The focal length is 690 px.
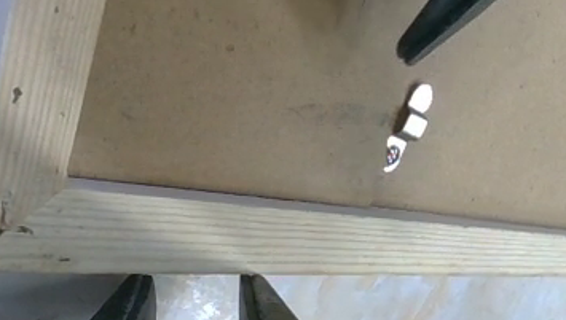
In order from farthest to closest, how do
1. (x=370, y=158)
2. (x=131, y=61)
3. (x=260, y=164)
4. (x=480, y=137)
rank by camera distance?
(x=480, y=137) → (x=370, y=158) → (x=260, y=164) → (x=131, y=61)

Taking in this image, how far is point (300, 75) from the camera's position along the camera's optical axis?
14.7cm

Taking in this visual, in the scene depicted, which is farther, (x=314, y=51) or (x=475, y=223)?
(x=475, y=223)

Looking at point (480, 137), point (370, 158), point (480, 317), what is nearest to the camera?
point (370, 158)

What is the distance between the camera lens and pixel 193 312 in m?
0.16

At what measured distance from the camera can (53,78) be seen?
10.1 cm

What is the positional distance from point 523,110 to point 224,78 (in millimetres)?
112

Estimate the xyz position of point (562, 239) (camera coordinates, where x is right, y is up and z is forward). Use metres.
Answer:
(0.090, -0.027, 0.237)

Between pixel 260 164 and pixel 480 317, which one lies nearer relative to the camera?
pixel 260 164

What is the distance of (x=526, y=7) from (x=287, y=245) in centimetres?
9.9

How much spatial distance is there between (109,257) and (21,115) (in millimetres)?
31

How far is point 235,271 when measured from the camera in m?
0.14

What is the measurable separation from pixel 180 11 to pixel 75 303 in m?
0.06

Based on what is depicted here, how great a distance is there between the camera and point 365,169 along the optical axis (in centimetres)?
17.1

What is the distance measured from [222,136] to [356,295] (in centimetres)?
8.8

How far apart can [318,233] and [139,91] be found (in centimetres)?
5.4

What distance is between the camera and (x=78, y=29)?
0.10 meters

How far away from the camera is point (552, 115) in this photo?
0.22m

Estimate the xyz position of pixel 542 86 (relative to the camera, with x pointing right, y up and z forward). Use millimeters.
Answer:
(75, 21, 215)

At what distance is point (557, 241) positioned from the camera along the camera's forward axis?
9.25 inches

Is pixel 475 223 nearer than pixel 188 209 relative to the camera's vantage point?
No

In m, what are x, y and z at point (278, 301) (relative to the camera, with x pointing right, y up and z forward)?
(-0.001, -0.026, 0.125)

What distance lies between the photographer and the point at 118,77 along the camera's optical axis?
0.387 ft
